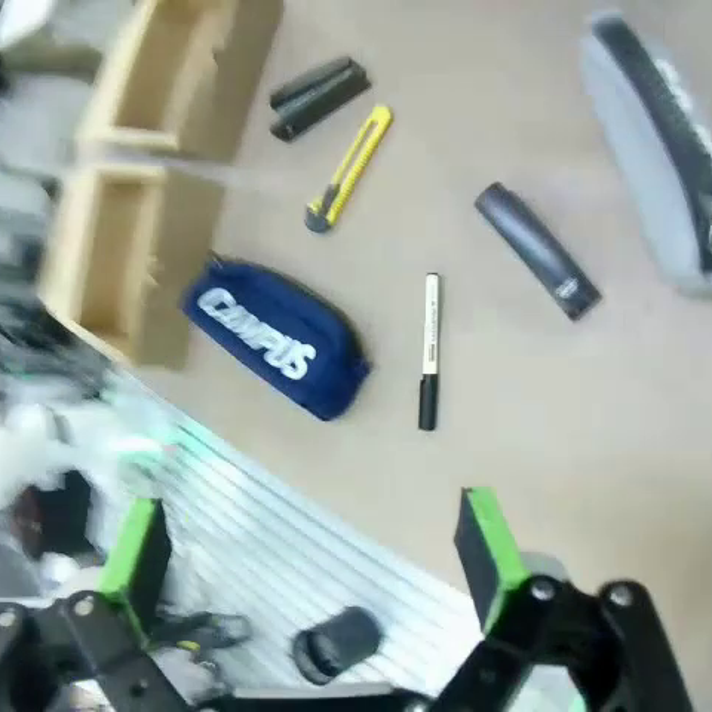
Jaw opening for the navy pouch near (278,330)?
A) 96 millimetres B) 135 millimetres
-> A
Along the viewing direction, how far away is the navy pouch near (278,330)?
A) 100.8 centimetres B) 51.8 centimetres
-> B
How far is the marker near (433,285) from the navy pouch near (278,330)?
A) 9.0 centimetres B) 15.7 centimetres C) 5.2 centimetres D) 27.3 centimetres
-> B
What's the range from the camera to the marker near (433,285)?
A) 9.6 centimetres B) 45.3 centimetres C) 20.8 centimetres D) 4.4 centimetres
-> B
